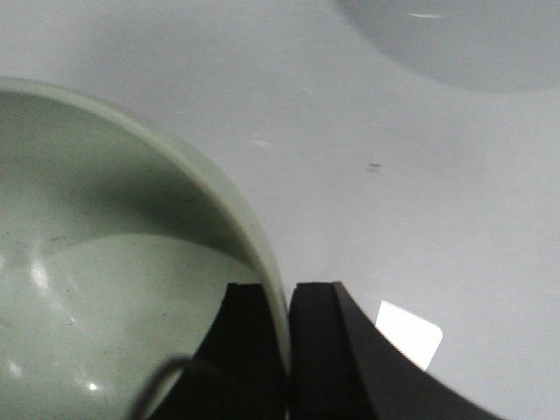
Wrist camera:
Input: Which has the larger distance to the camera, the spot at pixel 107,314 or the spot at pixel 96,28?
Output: spot at pixel 96,28
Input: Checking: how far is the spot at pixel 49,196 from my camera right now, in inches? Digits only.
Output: 5.9
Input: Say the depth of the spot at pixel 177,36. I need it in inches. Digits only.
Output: 8.6
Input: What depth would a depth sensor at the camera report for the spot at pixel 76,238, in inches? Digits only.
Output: 6.2
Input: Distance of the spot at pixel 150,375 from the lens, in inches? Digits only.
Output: 6.1
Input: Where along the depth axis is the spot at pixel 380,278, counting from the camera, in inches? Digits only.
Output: 8.4
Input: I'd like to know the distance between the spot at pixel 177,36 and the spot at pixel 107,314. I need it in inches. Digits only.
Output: 5.5
